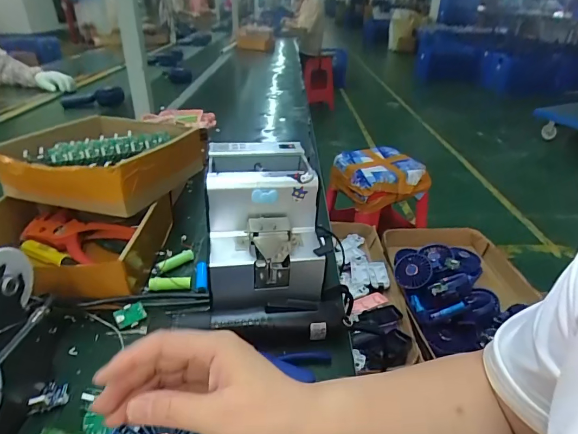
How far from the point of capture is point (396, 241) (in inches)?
42.82

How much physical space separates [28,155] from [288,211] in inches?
14.34

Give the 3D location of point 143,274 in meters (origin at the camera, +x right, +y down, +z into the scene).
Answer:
(-0.184, 0.073, 0.486)

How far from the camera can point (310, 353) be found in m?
0.39

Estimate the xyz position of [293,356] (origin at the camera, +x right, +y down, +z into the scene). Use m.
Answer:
(0.005, 0.139, 0.383)

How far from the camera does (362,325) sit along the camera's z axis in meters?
0.82

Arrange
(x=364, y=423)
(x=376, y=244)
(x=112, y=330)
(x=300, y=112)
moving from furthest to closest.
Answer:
(x=300, y=112), (x=376, y=244), (x=112, y=330), (x=364, y=423)

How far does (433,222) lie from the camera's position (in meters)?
2.27

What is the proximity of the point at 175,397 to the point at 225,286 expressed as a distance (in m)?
0.16

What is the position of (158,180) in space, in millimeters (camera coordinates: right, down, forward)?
(-180, -50, 527)

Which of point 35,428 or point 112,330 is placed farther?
point 112,330

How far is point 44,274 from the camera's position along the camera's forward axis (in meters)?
0.40

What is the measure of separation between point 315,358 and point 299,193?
0.566ft

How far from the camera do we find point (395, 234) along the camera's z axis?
1.07 m

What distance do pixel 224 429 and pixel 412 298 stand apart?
679 millimetres

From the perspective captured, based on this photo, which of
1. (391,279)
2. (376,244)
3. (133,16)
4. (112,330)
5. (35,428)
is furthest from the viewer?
(376,244)

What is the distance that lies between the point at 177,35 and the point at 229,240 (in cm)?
248.4

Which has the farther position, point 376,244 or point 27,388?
point 376,244

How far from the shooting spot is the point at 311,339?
1.311 feet

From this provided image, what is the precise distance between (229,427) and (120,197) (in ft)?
1.02

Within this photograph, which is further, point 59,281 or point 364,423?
point 59,281

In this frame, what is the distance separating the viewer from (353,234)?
1.11 m

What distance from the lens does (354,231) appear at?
1112 mm
